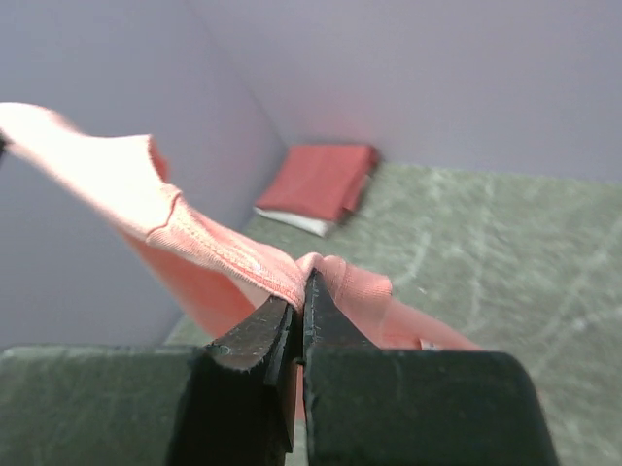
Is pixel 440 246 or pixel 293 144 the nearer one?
pixel 440 246

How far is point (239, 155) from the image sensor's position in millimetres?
1004

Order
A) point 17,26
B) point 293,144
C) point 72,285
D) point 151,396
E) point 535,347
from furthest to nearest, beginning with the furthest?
1. point 293,144
2. point 72,285
3. point 17,26
4. point 535,347
5. point 151,396

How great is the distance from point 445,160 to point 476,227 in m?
0.181

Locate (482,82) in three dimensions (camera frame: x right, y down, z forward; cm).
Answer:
(26.6, -24.3, 61.6)

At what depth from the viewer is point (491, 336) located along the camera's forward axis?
581 mm

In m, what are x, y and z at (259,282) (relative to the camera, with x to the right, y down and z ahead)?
(-0.020, 0.017, 0.128)

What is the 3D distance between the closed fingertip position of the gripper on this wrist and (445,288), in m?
0.562

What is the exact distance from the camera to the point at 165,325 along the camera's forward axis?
92.7 centimetres

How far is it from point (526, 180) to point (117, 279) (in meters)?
0.856

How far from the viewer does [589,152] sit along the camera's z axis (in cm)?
62.0

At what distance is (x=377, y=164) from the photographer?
925mm

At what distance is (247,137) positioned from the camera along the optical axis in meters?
1.013

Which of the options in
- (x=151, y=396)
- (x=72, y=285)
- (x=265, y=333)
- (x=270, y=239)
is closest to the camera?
(x=151, y=396)

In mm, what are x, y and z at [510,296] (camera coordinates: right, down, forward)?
(304, 104, 602)

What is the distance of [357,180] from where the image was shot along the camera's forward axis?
2.840ft

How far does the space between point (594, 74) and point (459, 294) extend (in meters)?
0.374

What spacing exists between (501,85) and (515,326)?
378 millimetres

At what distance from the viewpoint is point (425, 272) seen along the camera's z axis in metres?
0.696

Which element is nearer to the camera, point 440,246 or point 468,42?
point 468,42

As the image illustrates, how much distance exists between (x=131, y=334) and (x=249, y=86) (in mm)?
657

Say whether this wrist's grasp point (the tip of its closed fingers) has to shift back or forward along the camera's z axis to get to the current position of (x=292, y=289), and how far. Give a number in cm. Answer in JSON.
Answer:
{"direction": "back", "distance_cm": 3.0}

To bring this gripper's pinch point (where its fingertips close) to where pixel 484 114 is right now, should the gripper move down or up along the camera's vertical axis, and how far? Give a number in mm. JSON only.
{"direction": "up", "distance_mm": 224}

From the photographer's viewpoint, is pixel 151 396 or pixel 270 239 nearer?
pixel 151 396

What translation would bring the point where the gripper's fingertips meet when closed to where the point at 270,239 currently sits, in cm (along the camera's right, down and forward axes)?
(-11.4, 0.1, 79.1)

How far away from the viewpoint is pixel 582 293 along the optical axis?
0.559 metres

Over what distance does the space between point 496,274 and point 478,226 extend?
0.106 m
